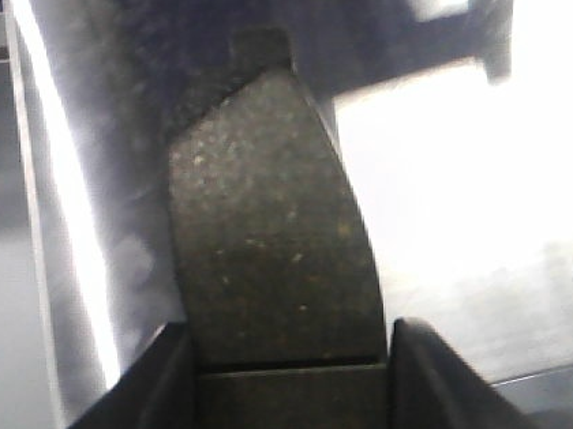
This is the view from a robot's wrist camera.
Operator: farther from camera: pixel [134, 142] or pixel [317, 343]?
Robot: pixel [134, 142]
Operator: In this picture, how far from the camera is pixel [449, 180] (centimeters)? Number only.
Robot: 29.3
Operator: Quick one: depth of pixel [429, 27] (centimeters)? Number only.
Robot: 32.8
